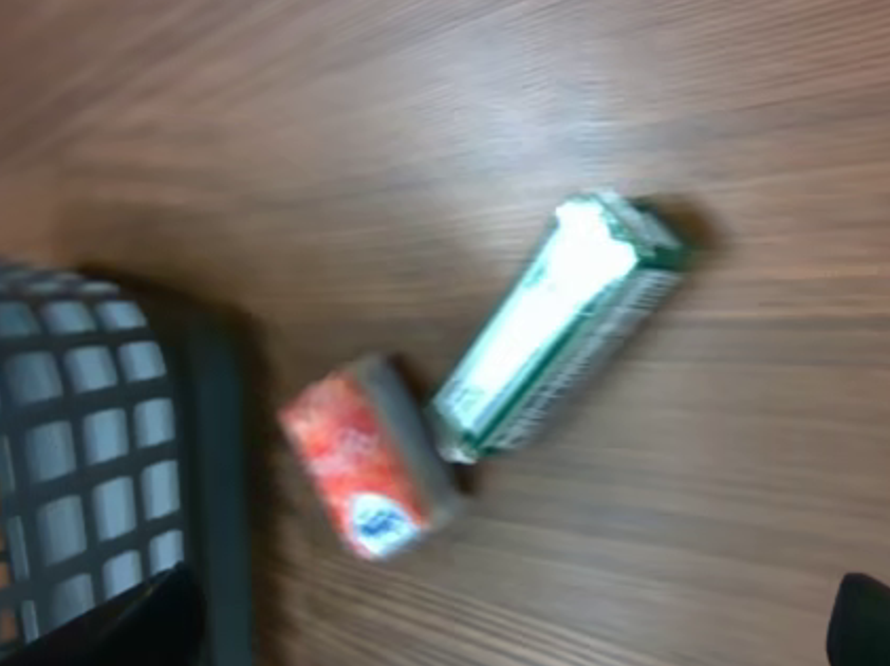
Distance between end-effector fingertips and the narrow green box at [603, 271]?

Estimated at 120 millimeters.

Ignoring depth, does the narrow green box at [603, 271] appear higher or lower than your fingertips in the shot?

In the shot, the narrow green box at [603, 271] appears higher than the fingertips.

